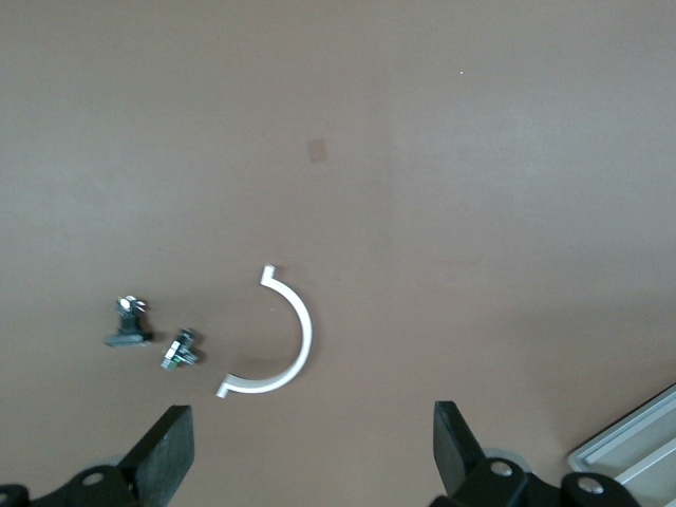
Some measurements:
point (301, 54) range from camera: 527 mm.
d(point (301, 54), point (530, 430)): 610 mm.
point (280, 323) range from camera: 568 mm.
point (343, 372) depth estimate: 577 mm.
point (530, 430) distance to camera: 586 mm.
